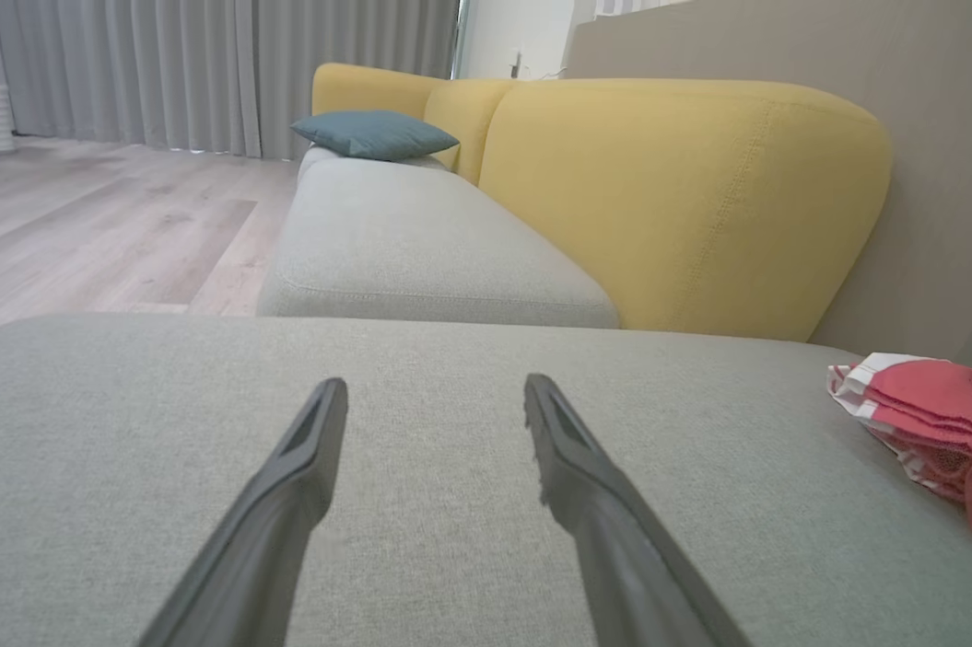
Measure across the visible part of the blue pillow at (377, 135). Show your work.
True span ≈ 56.7 cm
Edge pixels: (302, 135), (450, 135)
Span in pixels = 450 − 302 = 148 px
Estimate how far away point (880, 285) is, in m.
0.67
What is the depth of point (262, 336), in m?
0.40
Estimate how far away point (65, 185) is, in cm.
204.4
